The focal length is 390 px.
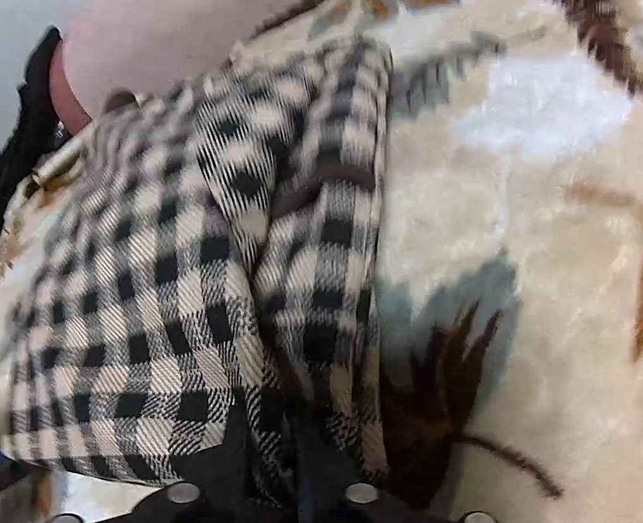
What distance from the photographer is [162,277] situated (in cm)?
14.6

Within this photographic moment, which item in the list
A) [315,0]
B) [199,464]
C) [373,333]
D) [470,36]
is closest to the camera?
[199,464]

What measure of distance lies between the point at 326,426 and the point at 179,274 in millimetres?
79

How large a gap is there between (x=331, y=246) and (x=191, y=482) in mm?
95

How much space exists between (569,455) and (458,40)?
265 mm

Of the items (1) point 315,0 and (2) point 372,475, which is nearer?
(2) point 372,475

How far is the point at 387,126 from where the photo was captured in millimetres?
215

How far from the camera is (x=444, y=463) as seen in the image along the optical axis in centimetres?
10.8

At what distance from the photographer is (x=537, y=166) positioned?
146 millimetres

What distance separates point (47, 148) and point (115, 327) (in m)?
0.638

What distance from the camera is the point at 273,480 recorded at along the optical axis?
0.334ft

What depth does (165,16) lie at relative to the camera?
420mm

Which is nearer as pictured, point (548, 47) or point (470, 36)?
point (548, 47)

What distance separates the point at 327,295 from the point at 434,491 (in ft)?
0.246

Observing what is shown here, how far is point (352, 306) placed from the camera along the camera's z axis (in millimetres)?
133

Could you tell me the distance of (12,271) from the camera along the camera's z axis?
0.412 metres

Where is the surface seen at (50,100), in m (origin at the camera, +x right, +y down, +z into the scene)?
(-0.473, -0.319, 0.539)

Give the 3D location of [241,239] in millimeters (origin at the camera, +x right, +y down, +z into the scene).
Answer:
(-31, -9, 151)

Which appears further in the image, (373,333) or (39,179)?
(39,179)

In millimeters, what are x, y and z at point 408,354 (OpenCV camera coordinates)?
(33, 33, 138)

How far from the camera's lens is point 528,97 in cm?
17.2

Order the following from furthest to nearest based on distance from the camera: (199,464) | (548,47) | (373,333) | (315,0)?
1. (315,0)
2. (548,47)
3. (373,333)
4. (199,464)

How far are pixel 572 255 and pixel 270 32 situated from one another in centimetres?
42.0
